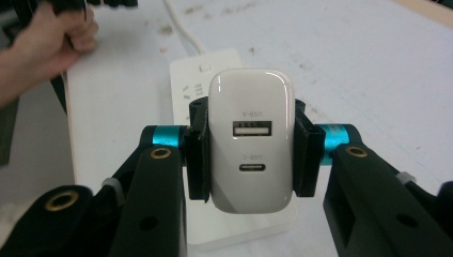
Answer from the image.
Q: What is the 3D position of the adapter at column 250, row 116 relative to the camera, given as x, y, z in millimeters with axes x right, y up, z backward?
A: (10, 5, -91)
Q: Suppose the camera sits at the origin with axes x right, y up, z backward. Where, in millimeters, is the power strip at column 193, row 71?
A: (-38, 67, -275)
